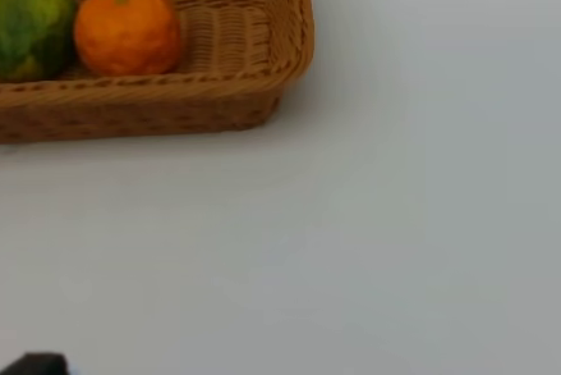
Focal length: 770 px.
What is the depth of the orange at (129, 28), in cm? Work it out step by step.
Physical span ≈ 7.0 cm
Edges: (74, 28), (179, 28)
Span in pixels = 179 - 74 = 105 px
Distance = focal length × physical span / span in pixels = 770 × 7.0 / 105 = 51.3 cm
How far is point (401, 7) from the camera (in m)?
0.642
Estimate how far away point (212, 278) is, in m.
0.461
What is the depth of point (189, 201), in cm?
50.3
